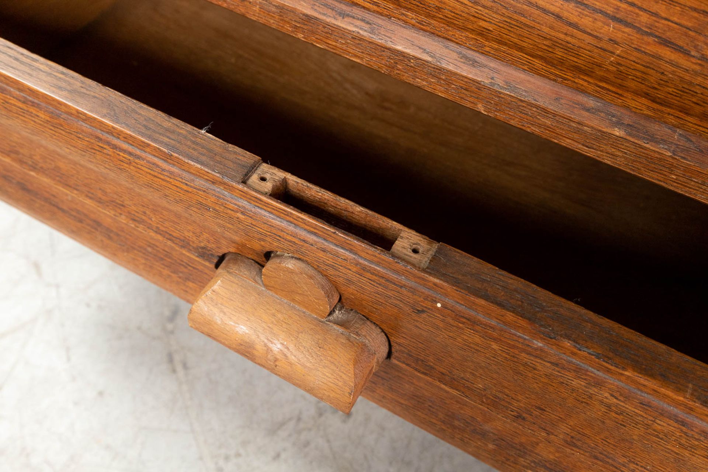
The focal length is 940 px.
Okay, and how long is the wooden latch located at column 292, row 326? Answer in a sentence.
The span of the wooden latch located at column 292, row 326 along its longest direction is 90 mm.
